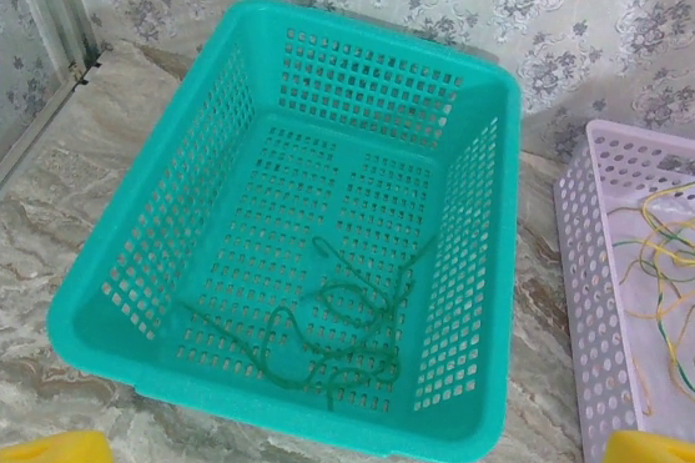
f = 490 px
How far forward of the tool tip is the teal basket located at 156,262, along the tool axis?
Estimated 249 mm.

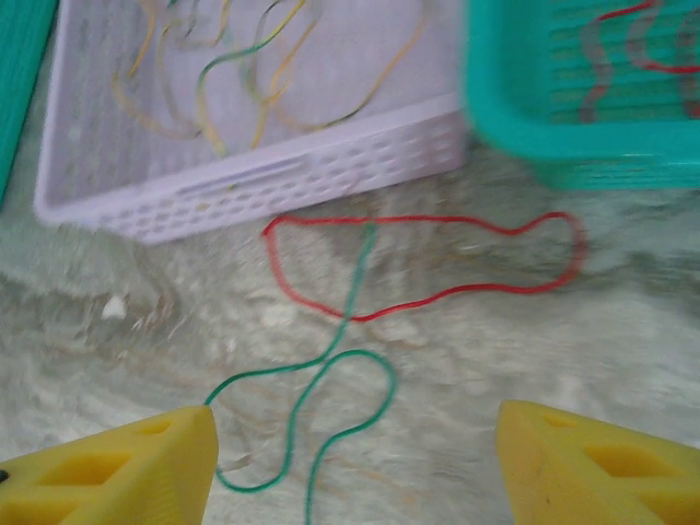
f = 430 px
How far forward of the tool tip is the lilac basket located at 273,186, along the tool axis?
Estimated 172 mm.

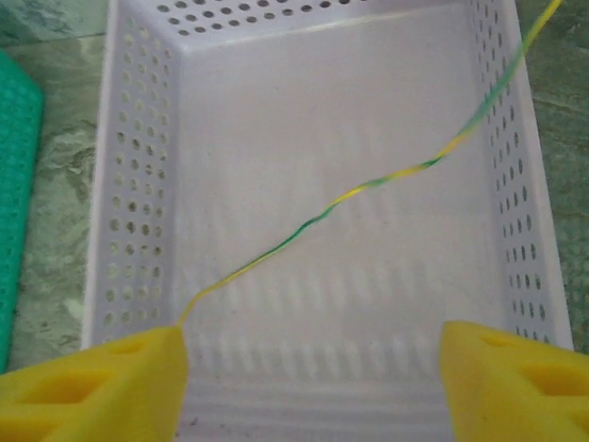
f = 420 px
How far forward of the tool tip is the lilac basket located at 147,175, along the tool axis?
Estimated 207 mm.

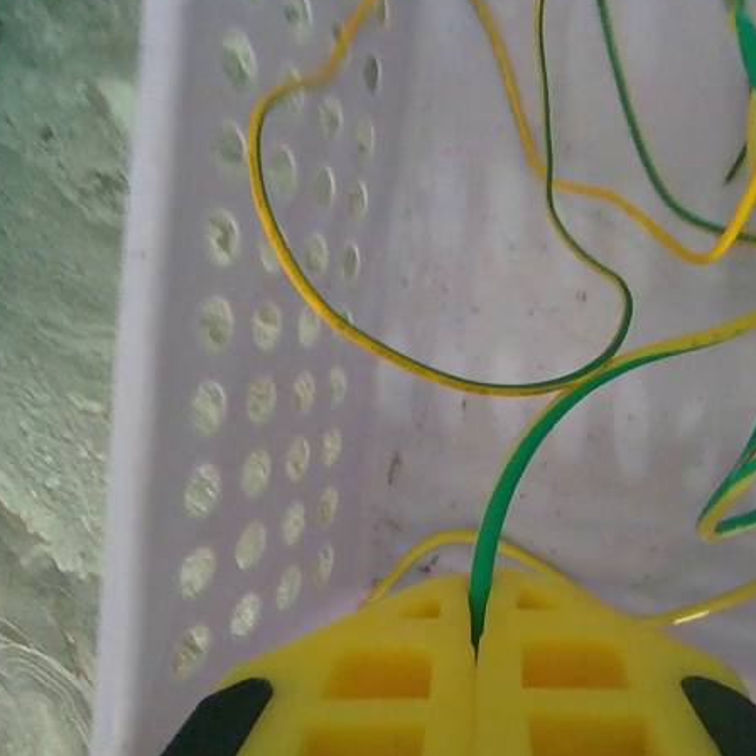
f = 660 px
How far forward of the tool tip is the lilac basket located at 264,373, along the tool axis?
Estimated 45 mm.

